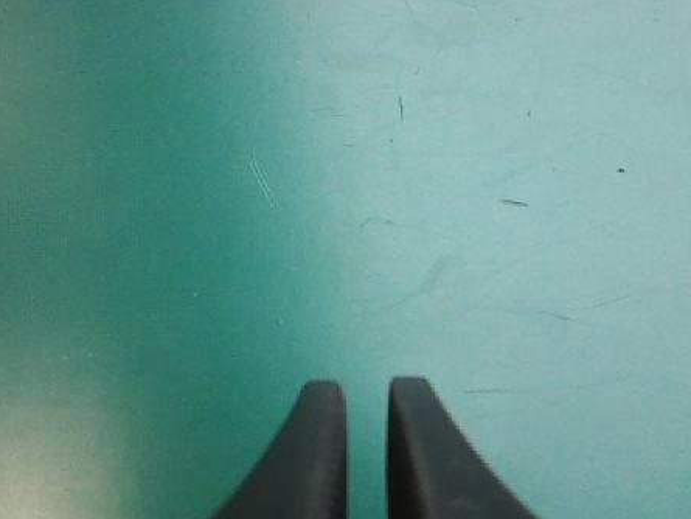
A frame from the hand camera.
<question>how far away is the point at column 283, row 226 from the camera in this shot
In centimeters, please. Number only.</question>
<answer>25.0</answer>
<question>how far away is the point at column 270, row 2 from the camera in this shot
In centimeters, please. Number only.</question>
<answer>26.9</answer>
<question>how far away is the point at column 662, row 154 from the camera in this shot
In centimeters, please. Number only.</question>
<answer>25.2</answer>
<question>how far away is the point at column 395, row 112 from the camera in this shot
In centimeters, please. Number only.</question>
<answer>25.9</answer>
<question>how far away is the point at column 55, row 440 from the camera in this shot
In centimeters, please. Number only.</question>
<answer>23.7</answer>
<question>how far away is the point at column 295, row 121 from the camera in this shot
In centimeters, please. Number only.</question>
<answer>25.9</answer>
